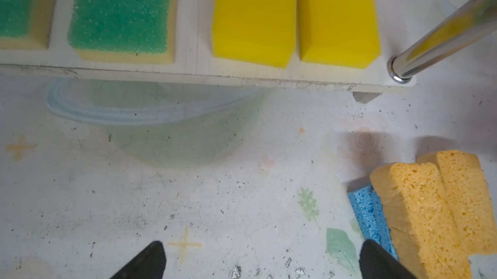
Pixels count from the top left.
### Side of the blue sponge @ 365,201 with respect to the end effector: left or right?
Right.

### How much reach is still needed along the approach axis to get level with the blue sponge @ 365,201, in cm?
11.6 cm.

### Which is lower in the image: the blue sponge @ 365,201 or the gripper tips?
The gripper tips.

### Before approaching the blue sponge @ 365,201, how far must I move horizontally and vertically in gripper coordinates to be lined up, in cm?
Right by 12.1 cm; down by 7.9 cm.

